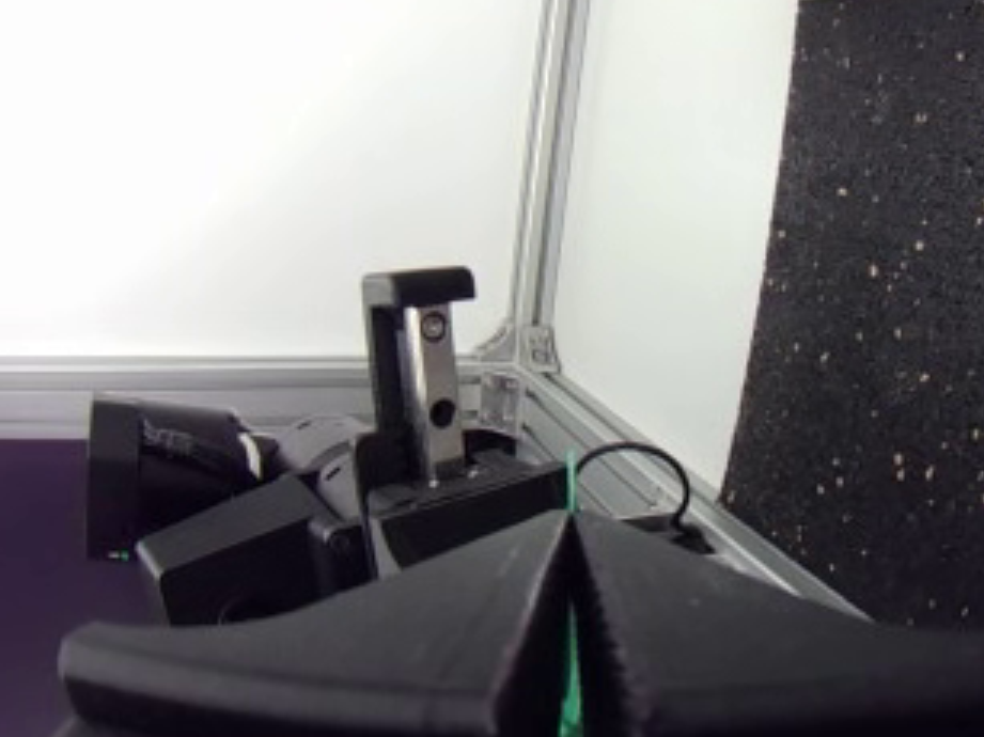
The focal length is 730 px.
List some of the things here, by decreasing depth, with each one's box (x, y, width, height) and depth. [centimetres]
black electronic device: [87, 397, 185, 161]; 19.5 cm
black phone holder clamp: [353, 266, 214, 308]; 15.9 cm

